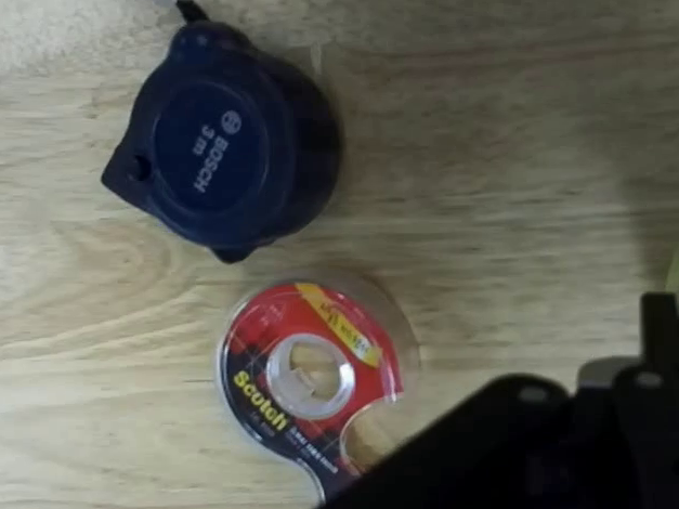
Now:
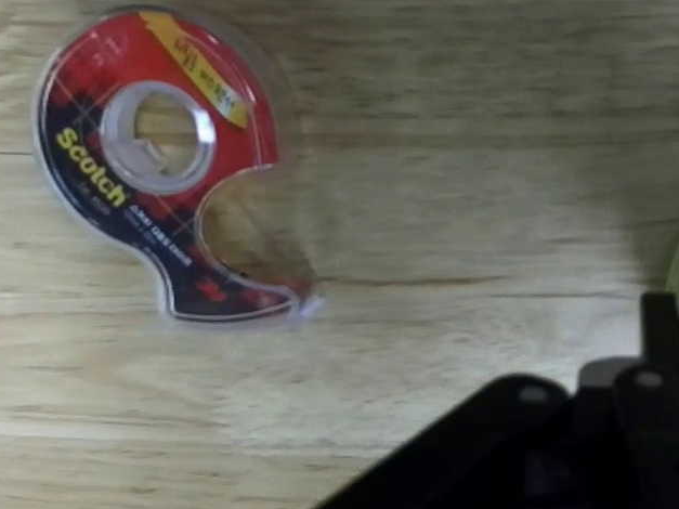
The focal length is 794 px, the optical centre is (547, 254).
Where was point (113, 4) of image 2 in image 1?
[273, 272]
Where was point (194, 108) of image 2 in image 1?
[337, 353]
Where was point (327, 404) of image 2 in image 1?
out of view
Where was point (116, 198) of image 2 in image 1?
[279, 423]
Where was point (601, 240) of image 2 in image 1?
hidden
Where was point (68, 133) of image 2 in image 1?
[242, 375]
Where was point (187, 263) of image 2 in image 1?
[334, 471]
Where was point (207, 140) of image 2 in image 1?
[348, 379]
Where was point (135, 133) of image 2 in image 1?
[291, 365]
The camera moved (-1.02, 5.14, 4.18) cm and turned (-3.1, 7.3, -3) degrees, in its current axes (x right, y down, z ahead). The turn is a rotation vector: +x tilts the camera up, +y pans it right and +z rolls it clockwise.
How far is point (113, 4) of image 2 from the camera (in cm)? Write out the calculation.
Match in image 1: (273, 272)
Lens distortion: small
Corrected for the turn = (273, 272) rotated by (3.1, -7.3, 3) degrees = (154, 211)
Disparity in y = 211 − 4 = 207 px
Pixels from centre = 211 − 254 = -43 px
Depth = (focal length × move down − pixels from centre × move ahead) ÷ disparity = (794 × 5.14 − (-43) × 4.18) ÷ 207 = (4081.16 − (-179.74)) ÷ 207 = 4260.9 ÷ 207 = 20.6 cm
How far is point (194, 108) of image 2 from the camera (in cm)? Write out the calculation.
Match in image 1: (337, 353)
Lens distortion: small
Corrected for the turn = (337, 353) rotated by (3.1, -7.3, 3) degrees = (222, 299)
Disparity in y = 299 − 108 = 191 px
Pixels from centre = 299 − 254 = 45 px
Depth = (focal length × move down − pixels from centre × move ahead) ÷ disparity = (794 × 5.14 − 45 × 4.18) ÷ 191 = (4081.16 − 188.1) ÷ 191 = 3893.06 ÷ 191 = 20.4 cm
